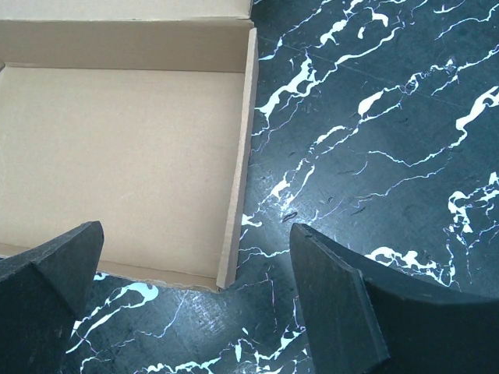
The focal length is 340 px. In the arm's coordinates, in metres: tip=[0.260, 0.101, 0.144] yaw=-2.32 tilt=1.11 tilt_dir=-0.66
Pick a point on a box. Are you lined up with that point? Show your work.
Box: pixel (85, 126)
Where the gripper would land, going straight down: (226, 247)
Error right in the image ~ -0.131 m
Error up in the image ~ 0.114 m
Image right, in the arm's axes = (cos(yaw), sin(yaw)) = (cos(-2.32), sin(-2.32)) = (-0.681, -0.732)
Image up, in the arm's axes = (-sin(yaw), cos(yaw)) = (0.732, -0.681)
Move = error right * image right + error up * image up = -0.131 * (-0.681, -0.732) + 0.114 * (0.732, -0.681) = (0.173, 0.018) m
Goal = tip + move = (0.260, 0.101) + (0.173, 0.018) = (0.433, 0.119) m
Distance to move = sqrt(0.173**2 + 0.018**2) = 0.174 m
Lined up (within 0.02 m)? 0.174 >= 0.02, so no
